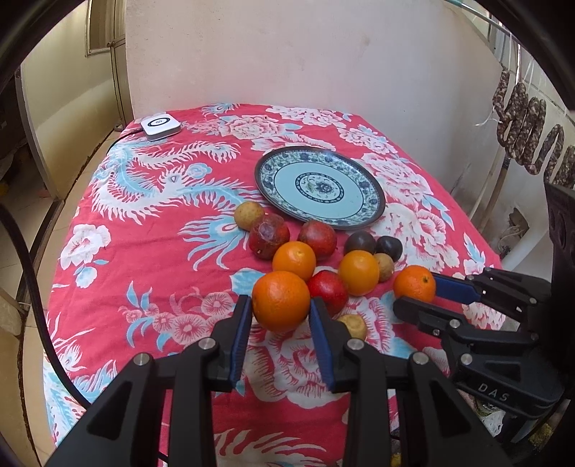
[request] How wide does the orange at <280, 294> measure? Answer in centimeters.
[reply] I'd estimate 3.1 centimeters.
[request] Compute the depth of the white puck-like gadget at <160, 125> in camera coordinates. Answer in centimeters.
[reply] About 29.3 centimeters.
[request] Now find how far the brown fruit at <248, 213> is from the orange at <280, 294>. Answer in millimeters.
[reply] Somewhere around 87 millimeters.
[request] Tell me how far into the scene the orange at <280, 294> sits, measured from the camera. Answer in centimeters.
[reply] Roughly 10.9 centimeters.
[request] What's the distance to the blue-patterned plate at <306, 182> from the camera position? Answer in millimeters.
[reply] The blue-patterned plate at <306, 182> sits about 242 millimeters away.
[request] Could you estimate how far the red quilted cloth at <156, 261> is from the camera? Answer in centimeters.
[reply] Its depth is about 16.0 centimeters.
